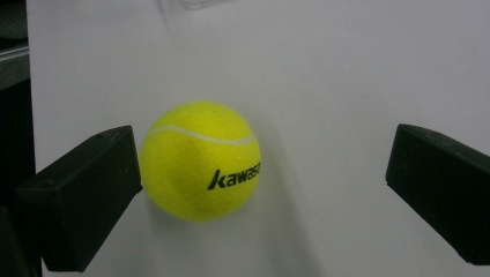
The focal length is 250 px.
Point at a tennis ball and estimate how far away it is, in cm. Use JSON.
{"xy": [199, 162], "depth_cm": 11.3}
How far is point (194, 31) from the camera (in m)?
0.227
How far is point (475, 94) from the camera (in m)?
0.201
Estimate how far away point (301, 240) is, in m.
0.157
